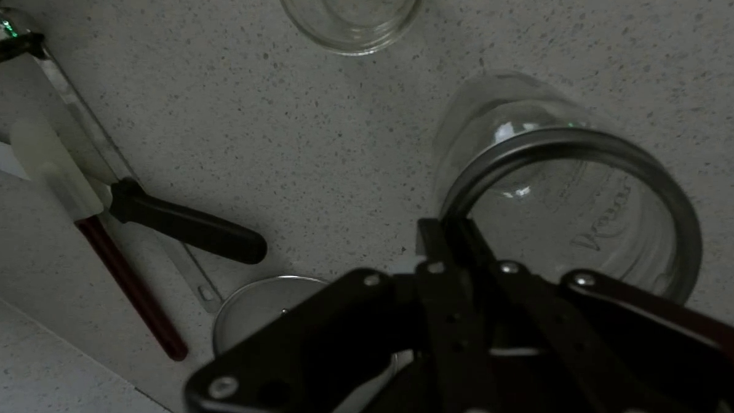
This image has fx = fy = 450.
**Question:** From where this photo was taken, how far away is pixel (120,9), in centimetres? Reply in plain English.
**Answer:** I'd estimate 31.6cm.

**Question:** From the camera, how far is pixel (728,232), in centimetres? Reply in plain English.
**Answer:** Roughly 32.8cm from the viewpoint.

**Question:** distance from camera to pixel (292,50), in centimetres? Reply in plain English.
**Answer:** Estimated at 31.3cm.

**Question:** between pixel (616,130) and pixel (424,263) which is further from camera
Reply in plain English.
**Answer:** That's pixel (616,130).

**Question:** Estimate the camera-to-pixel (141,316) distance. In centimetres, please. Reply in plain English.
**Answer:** Roughly 41.2cm.

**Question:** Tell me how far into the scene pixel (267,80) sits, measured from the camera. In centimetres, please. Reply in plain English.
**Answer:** It's roughly 32.3cm from the lens.

